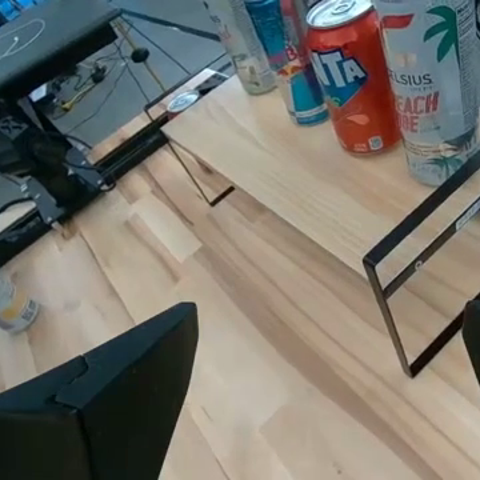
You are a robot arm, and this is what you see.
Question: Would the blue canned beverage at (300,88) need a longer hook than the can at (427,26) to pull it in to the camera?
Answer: Yes

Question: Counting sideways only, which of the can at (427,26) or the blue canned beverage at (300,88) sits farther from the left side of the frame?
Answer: The can

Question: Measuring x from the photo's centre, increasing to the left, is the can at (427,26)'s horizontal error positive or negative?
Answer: Negative

